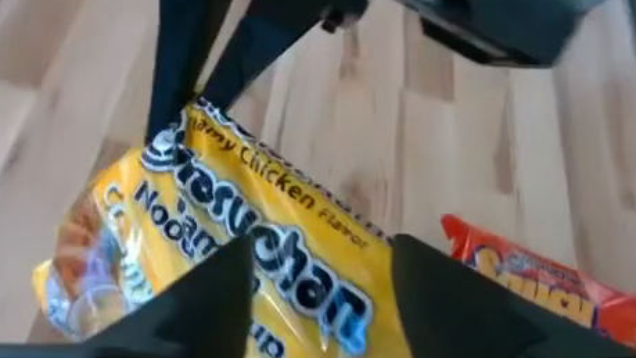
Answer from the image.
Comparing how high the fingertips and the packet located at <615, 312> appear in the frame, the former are higher.
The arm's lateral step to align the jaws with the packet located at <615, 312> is 17 cm right.
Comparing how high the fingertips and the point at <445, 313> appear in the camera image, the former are higher.
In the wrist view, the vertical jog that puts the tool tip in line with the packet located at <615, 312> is 10 cm down.
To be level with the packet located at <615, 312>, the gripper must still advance 11 cm.
